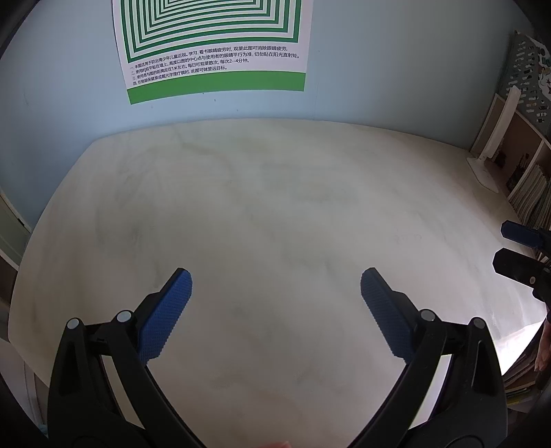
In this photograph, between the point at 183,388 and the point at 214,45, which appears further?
the point at 214,45

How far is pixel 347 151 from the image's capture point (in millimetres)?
414

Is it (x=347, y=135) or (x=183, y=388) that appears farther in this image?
(x=347, y=135)

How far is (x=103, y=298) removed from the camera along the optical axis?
20.5 cm

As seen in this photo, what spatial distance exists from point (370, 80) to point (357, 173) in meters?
0.267

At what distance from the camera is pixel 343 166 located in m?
0.383

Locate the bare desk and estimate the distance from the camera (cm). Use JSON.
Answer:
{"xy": [275, 192], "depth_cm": 33.2}

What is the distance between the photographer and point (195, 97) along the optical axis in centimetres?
43.0

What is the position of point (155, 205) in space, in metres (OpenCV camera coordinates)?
(-0.199, -0.023, 0.310)

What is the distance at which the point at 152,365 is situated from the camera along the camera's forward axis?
0.548ft

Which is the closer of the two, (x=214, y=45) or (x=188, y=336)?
(x=188, y=336)

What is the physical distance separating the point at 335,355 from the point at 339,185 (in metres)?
0.263

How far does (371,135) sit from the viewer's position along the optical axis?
18.46 inches

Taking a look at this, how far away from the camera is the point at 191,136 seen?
43.7 cm

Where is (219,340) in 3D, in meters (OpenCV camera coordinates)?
(-0.061, 0.132, 0.197)

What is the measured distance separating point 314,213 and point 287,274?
0.106m

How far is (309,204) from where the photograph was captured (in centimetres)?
32.1

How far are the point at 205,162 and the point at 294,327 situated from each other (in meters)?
0.319
